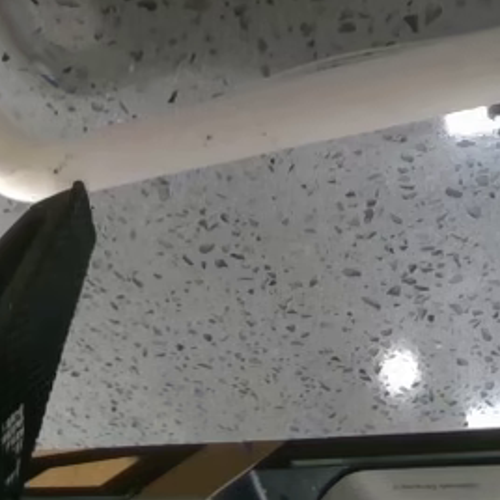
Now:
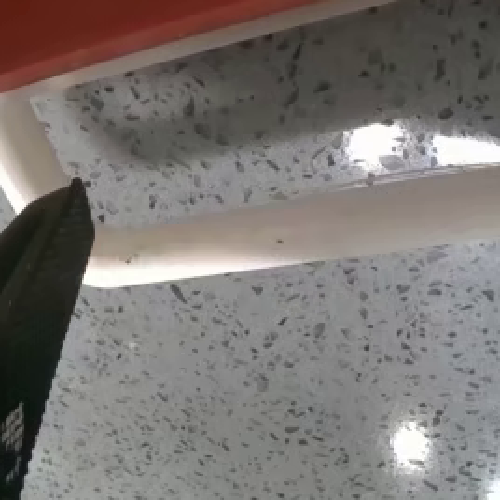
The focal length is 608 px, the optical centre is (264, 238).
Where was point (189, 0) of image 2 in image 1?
out of view
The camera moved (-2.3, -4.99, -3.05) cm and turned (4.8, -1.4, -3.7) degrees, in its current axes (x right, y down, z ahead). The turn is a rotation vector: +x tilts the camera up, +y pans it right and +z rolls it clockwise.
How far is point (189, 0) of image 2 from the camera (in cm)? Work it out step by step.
Match in image 1: out of view, so can't triangulate
Depth ≈ 13.4 cm
